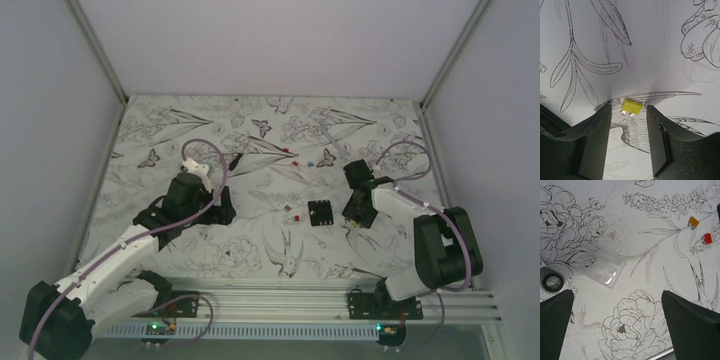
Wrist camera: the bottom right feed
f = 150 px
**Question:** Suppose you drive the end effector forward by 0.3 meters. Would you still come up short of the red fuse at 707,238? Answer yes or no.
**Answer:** No.

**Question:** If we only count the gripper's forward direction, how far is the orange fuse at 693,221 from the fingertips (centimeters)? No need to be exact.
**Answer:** Something like 17 centimeters.

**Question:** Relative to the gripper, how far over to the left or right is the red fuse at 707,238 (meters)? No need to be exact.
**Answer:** Approximately 0.18 meters to the right.

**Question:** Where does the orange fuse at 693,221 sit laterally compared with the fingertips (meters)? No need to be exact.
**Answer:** My estimate is 0.14 meters to the right.

